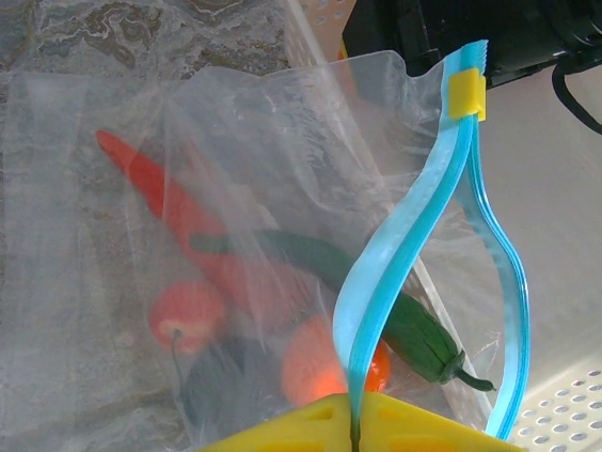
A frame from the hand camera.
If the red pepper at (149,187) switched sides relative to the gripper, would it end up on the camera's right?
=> Yes.
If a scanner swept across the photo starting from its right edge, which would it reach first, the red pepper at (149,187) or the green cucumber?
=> The green cucumber.
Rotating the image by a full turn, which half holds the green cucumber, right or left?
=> Right.
